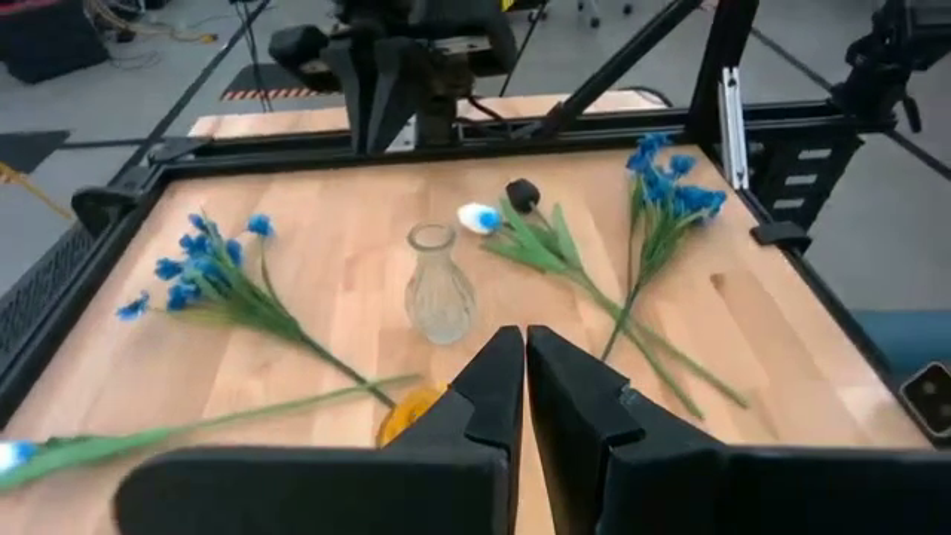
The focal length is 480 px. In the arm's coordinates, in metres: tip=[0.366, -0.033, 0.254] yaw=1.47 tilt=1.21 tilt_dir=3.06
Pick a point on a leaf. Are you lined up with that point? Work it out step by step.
Leaf: at (562, 235)
Spot straight below the gripper: below the image
Offset right in the image: about 0.069 m
Offset up in the image: about 0.349 m
Image right, in the arm's axes = (cos(yaw), sin(yaw)) = (cos(1.47), sin(1.47)) = (0.101, 0.995)
Image up, in the arm's axes = (-sin(yaw), cos(yaw)) = (-0.995, 0.101)
Move = offset right * image right + offset up * image up = 0.069 * (0.101, 0.995) + 0.349 * (-0.995, 0.101) = (-0.340, 0.104) m
Target = tip + move = (0.366, -0.033) + (-0.340, 0.104) = (0.026, 0.071) m
Length of the move = sqrt((-0.340)^2 + 0.104^2) = 0.356 m
Lined up (within 0.02 m)? 0.356 >= 0.02, so no
